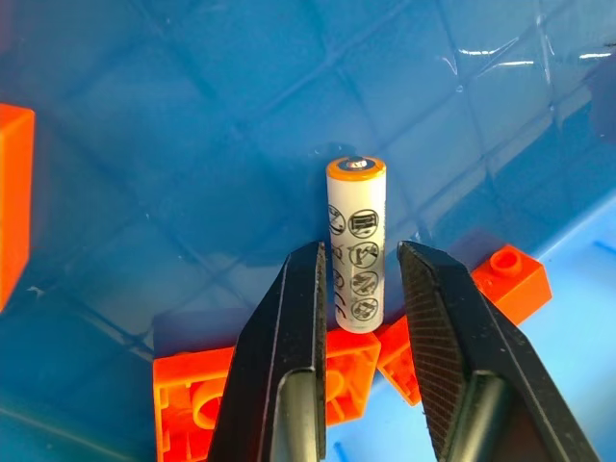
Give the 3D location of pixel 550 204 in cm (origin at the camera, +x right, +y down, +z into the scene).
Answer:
(8.8, -0.9, 13.4)

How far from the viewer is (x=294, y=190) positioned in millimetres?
94

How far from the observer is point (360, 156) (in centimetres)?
9.4

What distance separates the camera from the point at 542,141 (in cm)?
12.0

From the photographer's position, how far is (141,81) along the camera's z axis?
0.070m

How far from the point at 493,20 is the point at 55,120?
0.102m

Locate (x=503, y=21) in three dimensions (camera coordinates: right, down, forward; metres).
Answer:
(0.051, -0.054, 0.096)

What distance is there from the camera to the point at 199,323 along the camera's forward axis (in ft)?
0.332

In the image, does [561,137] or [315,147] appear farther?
[561,137]

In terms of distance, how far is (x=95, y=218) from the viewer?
80mm

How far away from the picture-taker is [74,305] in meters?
0.086

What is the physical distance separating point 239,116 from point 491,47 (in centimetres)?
6.9

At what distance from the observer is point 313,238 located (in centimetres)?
10.3

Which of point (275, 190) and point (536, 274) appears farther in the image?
point (536, 274)

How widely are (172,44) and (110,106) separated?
16 millimetres

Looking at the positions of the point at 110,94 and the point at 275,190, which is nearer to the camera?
the point at 110,94

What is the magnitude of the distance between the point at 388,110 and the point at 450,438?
72mm
